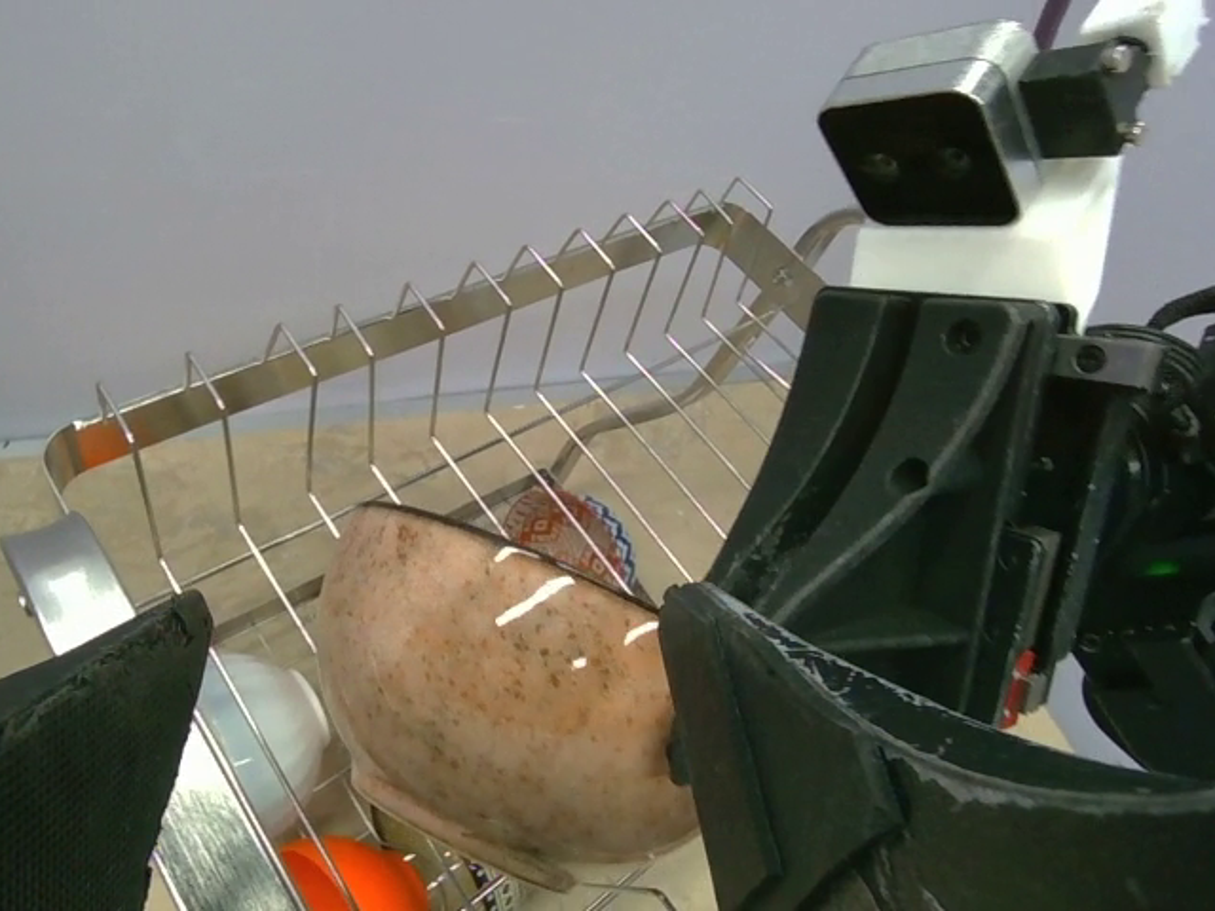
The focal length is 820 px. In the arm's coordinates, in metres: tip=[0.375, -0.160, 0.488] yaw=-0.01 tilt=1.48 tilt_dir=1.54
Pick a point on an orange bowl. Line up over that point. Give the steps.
Orange bowl: pixel (393, 872)
Where the gripper would land: (413, 679)
Error right in the picture ≈ 0.044 m, ignoring height (the point only appears left of the landing spot because of the viewpoint)
Error up in the picture ≈ 0.019 m, ignoring height (the point only appears below the landing spot because of the viewpoint)
Picture right, in the arm's axes = (cos(yaw), sin(yaw)) = (cos(-0.01), sin(-0.01)) = (1.000, -0.010)
Picture up, in the arm's axes = (-sin(yaw), cos(yaw)) = (0.010, 1.000)
Move = error right × picture right + error up × picture up = 0.044 × (1.000, -0.010) + 0.019 × (0.010, 1.000) = (0.044, 0.019) m
Goal = tip + move = (0.375, -0.160) + (0.044, 0.019) = (0.419, -0.141) m
Distance to move = √(0.044² + 0.019²) = 0.048 m
Lined up before the move (within 0.02 m)? 0.048 ≥ 0.02, so no
